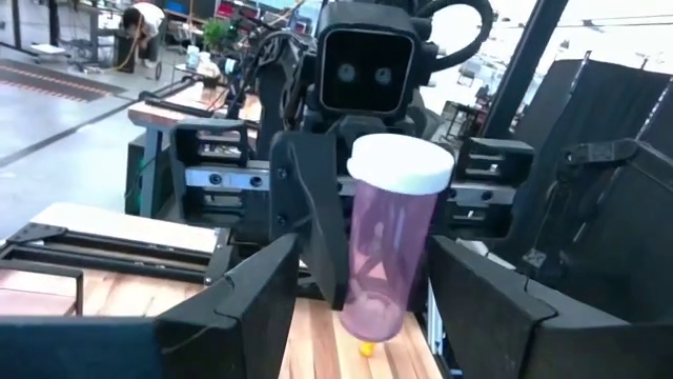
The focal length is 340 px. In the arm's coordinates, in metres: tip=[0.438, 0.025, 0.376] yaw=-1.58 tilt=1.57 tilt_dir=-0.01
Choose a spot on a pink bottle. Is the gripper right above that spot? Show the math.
Pink bottle: at (401, 166)
Where the gripper would land: (370, 251)
Error right in the picture ~ 0.001 m
Error up in the picture ~ 0.001 m
Picture right, in the arm's axes = (cos(yaw), sin(yaw)) = (cos(-1.58), sin(-1.58)) = (-0.009, -1.000)
Picture up, in the arm's axes = (-sin(yaw), cos(yaw)) = (1.000, -0.009)
Move = error right * picture right + error up * picture up = 0.001 * (-0.009, -1.000) + 0.001 * (1.000, -0.009) = (0.001, -0.001) m
New position = tip + move = (0.438, 0.025) + (0.001, -0.001) = (0.439, 0.024) m
Distance to move = sqrt(0.001**2 + (-0.001)**2) = 0.001 m
Lined up (within 0.02 m)? 0.001 < 0.02, so yes
